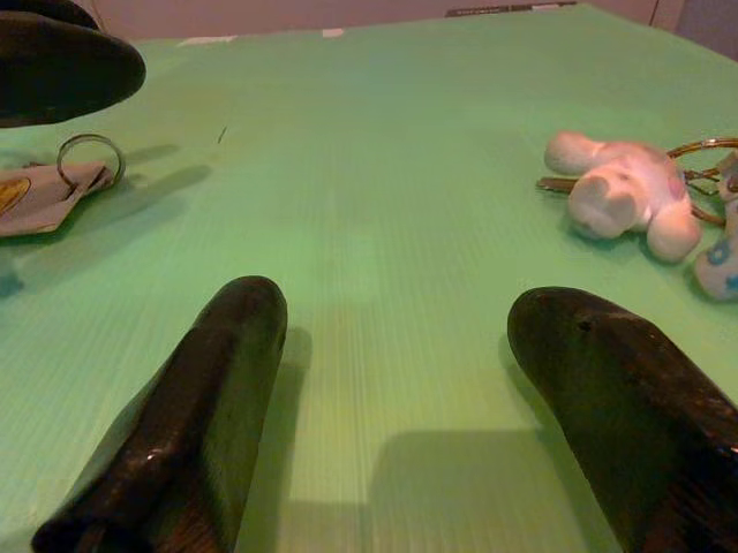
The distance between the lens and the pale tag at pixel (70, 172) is 0.196 meters.
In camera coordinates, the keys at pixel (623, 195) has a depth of 0.132 meters.
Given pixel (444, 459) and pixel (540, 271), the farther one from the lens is pixel (540, 271).
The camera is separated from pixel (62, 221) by 0.181 meters.
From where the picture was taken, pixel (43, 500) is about 0.092 meters away.
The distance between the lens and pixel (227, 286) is 0.098 meters.
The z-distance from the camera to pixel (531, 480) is 0.088 meters.
